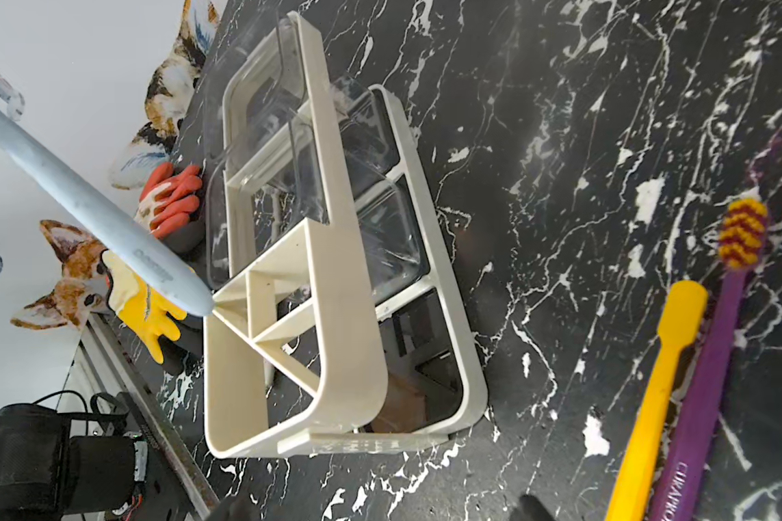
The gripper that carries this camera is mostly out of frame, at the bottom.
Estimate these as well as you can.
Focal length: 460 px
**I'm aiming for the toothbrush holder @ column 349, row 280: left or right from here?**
left

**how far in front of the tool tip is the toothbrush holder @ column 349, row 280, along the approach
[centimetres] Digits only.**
10.4

